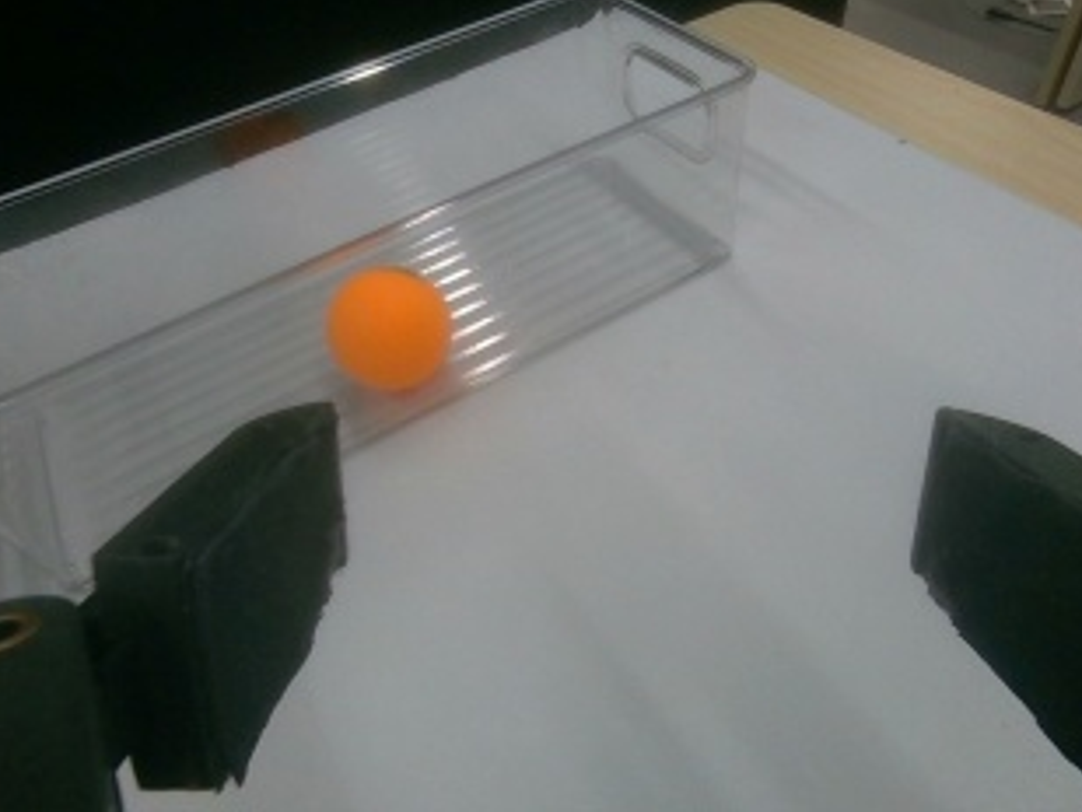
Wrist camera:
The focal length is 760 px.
> Judging by the image, how wide do you think the small orange ball located at (386, 309) is?
A: 3.8 centimetres B: 2.1 centimetres C: 0.7 centimetres D: 1.2 centimetres
A
